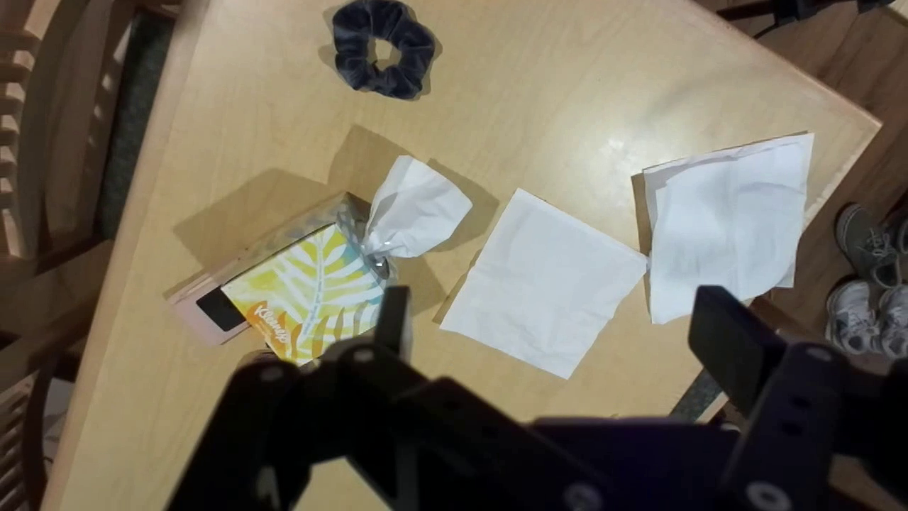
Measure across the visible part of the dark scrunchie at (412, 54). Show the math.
Physical span ≈ 10.4 cm
Edge pixels: (332, 36), (436, 57)
Span in the image = √((436 - 332)² + (57 - 36)²) = 106 px
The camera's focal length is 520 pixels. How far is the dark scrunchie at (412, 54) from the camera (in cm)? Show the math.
Depth = focal length · physical span / span in the image = 520 · 10.4 / 106 = 51.0 cm
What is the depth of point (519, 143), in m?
0.585
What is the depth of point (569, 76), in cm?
56.3
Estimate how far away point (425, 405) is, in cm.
9.2
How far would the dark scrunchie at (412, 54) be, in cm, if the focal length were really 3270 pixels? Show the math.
Depth = focal length · physical span / span in the image = 3270 · 10.4 / 106 = 320.8 cm
